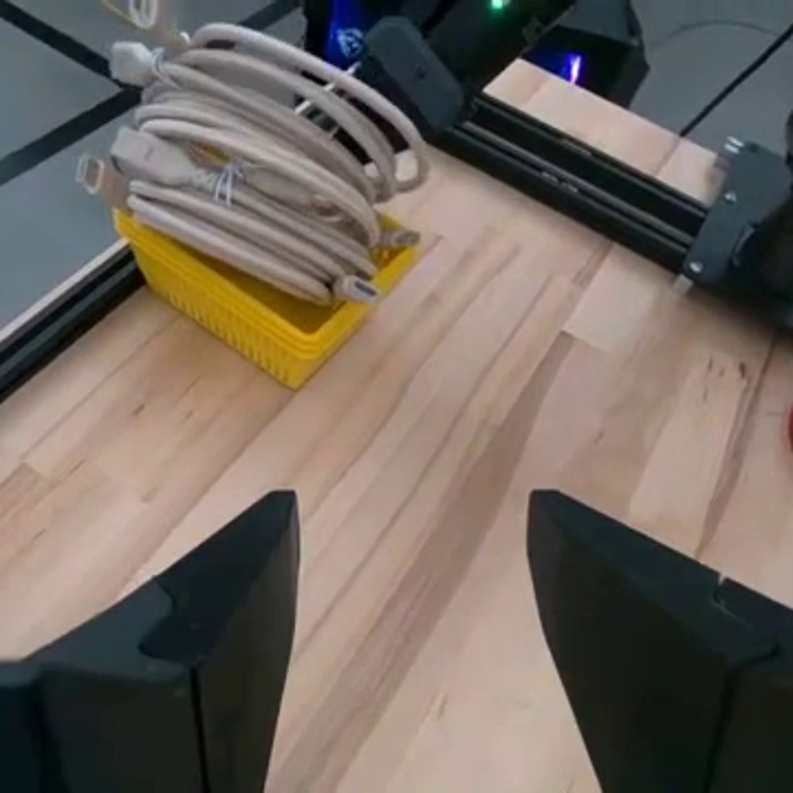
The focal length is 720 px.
Operator: From the jaws, how far left or right is the small yellow plastic bin located at (287, 331), in inches? Tell me briefly.
Robot: 1.9 inches to the left, roughly.
Operator: Report the depth value at the small yellow plastic bin located at (287, 331). Measure in inches. Tell me briefly.
Robot: About 15.9 inches from the camera.
